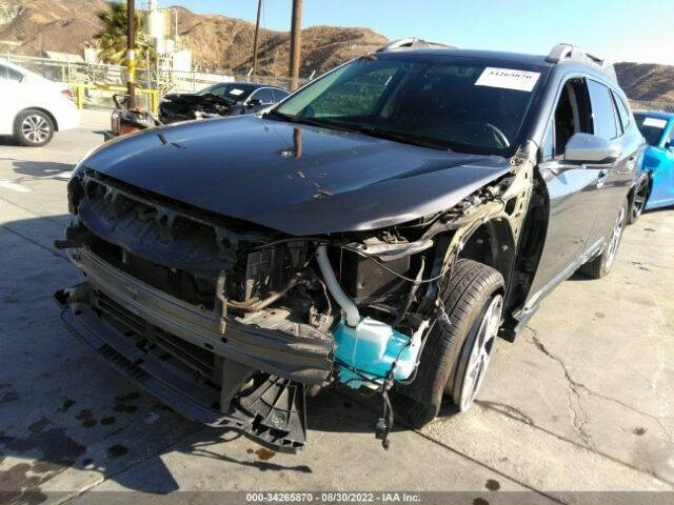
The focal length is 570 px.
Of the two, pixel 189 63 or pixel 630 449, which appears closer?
pixel 630 449

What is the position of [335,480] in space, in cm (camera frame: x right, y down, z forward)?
(-1, 104, 259)

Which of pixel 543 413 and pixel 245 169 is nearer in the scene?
pixel 245 169

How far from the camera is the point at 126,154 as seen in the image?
290 centimetres

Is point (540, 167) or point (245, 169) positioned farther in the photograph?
point (540, 167)

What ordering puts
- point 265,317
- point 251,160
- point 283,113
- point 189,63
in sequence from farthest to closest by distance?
point 189,63, point 283,113, point 251,160, point 265,317

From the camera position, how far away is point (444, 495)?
2.58 metres

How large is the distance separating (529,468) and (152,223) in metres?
2.18

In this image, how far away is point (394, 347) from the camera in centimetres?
242

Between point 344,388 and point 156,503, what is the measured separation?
3.05 feet

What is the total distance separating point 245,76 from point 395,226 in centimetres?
2608

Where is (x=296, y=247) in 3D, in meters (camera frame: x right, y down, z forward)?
(-0.17, -0.02, 2.35)

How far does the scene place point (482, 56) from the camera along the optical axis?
3.93 meters

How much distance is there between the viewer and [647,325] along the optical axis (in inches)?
196

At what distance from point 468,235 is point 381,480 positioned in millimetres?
1209

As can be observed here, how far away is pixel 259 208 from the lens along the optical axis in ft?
7.44

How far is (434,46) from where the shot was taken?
450cm

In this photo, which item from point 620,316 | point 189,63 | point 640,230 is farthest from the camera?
point 189,63

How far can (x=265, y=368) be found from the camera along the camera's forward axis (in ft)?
7.31

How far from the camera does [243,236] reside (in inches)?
89.0

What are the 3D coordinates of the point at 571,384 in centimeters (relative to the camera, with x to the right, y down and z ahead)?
(156, 88, 377)

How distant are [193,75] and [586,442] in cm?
2602

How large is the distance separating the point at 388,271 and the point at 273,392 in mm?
725
